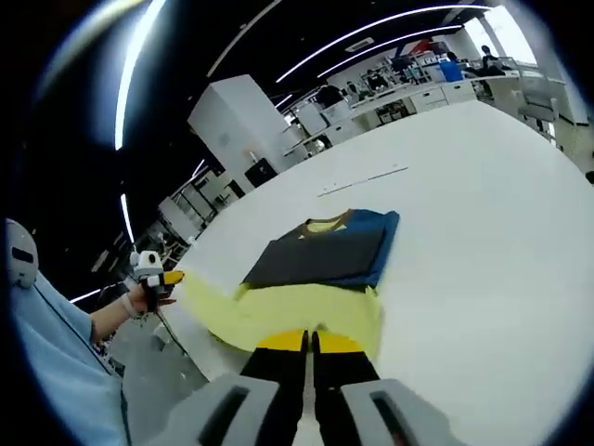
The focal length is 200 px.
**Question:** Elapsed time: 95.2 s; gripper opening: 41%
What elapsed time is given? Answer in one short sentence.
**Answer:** The elapsed time is 95.2 s.

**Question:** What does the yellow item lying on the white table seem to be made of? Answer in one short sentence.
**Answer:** It seems to be made of soft fabric.

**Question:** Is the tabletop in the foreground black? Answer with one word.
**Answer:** No

**Question:** Depth reading at pixel (379, 366)?
**Answer:** approx. 0.165m

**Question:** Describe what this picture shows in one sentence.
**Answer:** A gripper's wide-angle view shows a yellow and blue garment with a dark flat piece on it, lying on a white table in a large office or lab, with a person at the left holding another device.

